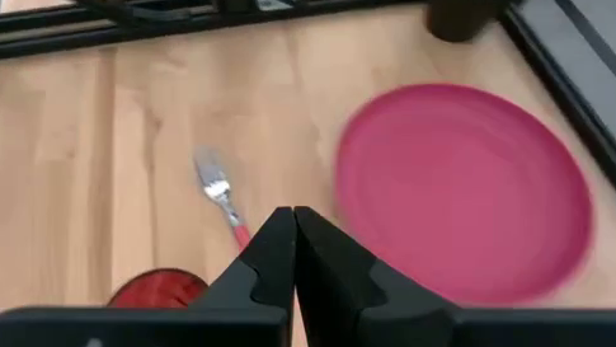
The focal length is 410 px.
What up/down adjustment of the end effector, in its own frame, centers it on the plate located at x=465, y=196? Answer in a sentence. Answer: The up/down offset of the plate located at x=465, y=196 from the tool axis, in the gripper's own frame, is 13.8 centimetres down.
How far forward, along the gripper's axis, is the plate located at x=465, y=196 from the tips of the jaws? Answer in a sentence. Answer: The forward distance from the fingertips along the gripper's axis to the plate is 28.9 centimetres.
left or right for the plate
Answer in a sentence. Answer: Measured against the claw, the plate lies right.
